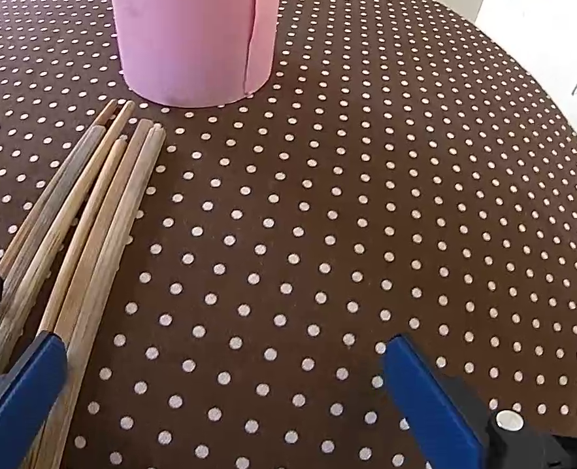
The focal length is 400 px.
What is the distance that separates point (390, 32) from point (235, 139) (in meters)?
0.163

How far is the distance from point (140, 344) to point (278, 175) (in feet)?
0.280

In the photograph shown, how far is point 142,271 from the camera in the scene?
5.16 inches

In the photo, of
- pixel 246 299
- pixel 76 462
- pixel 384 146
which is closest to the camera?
pixel 76 462

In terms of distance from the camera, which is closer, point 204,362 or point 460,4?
point 204,362

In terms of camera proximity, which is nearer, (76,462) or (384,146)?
(76,462)

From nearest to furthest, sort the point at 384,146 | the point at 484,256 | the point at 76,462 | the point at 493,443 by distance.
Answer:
1. the point at 493,443
2. the point at 76,462
3. the point at 484,256
4. the point at 384,146

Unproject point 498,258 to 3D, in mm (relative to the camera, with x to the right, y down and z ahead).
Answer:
(91, 11, 159)

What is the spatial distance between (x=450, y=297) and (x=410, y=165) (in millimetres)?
65

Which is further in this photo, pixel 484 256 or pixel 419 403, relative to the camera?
pixel 484 256

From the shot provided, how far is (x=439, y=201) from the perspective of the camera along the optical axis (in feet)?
0.564

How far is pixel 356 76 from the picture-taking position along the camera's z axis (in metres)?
0.213

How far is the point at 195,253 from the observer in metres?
0.138

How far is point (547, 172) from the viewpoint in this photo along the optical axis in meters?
0.200

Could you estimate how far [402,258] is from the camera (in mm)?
151

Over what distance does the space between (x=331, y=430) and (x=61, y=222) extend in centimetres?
11.5

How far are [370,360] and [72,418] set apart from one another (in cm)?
9.6

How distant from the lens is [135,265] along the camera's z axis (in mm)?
132

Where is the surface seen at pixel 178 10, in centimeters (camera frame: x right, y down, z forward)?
(-4.0, -8.8, 13.7)

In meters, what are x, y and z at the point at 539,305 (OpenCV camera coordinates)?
(0.110, 0.030, 0.149)

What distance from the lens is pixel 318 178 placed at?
16.5 centimetres

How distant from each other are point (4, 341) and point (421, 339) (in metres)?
0.139

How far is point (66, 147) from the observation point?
15.6cm
